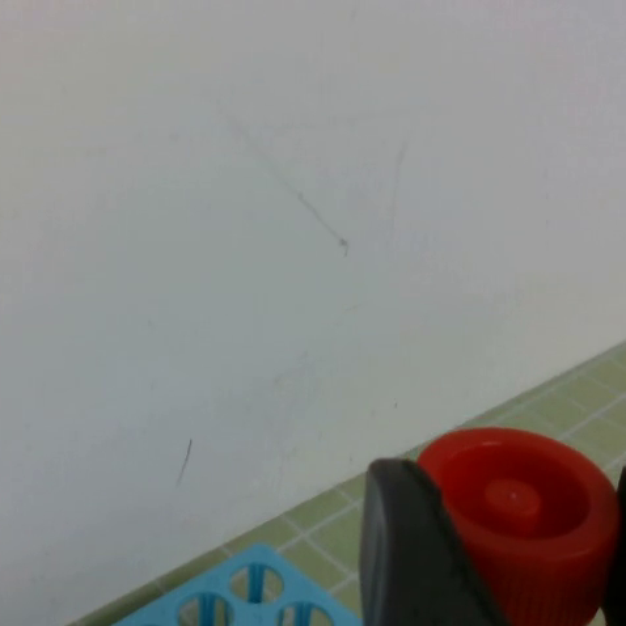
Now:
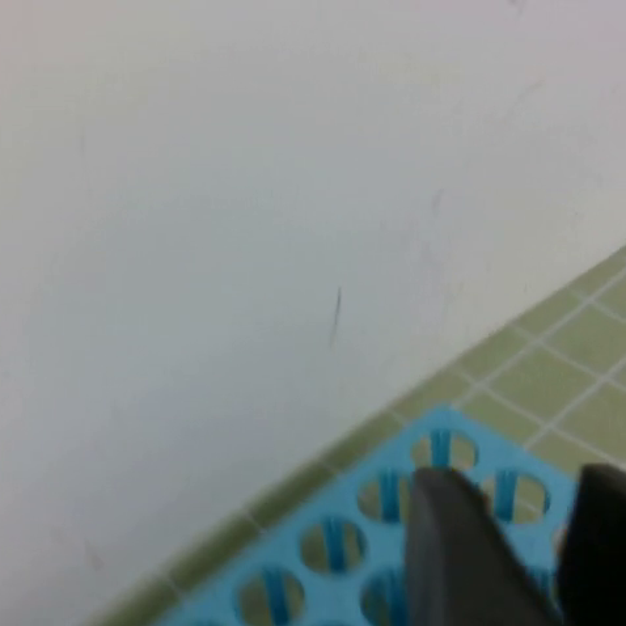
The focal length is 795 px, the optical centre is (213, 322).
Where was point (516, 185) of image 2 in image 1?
[347, 370]
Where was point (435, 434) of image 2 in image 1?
[252, 567]
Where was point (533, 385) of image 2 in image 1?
[346, 540]
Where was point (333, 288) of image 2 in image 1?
[185, 433]
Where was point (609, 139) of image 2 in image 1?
[427, 345]
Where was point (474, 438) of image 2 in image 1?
[283, 575]
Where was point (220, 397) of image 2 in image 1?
[75, 514]
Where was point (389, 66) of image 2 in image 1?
[247, 265]
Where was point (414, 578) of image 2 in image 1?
on the gripper
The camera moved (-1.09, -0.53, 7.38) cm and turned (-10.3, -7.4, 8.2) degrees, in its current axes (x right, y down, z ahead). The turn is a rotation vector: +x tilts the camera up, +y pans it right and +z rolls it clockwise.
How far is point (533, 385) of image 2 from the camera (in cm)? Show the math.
Match in image 1: (346, 540)
Lens distortion: small
Without the rotation = (346, 540) rotated by (10.3, 7.4, -8.2) degrees = (469, 369)
Shift in x = 469 - 533 = -64 px
Pixels from centre = 469 - 213 = 256 px
Depth = (focal length · move right - pixels from centre · move ahead) / shift = (795 · (-1.09) - 256 · 7.38) / (-64) = (-866.55 - 1889.28) / (-64) = -2755.83 / (-64) = 43.1 cm
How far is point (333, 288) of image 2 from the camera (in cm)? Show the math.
Match in image 1: (185, 433)
Lens distortion: small
Without the rotation = (185, 433) rotated by (10.3, 7.4, -8.2) degrees = (293, 285)
Shift in x = 293 - 333 = -40 px
Pixels from centre = 293 - 213 = 80 px
Depth = (focal length · move right - pixels from centre · move ahead) / shift = (795 · (-1.09) - 80 · 7.38) / (-40) = (-866.55 - 590.4) / (-40) = -1456.95 / (-40) = 36.4 cm
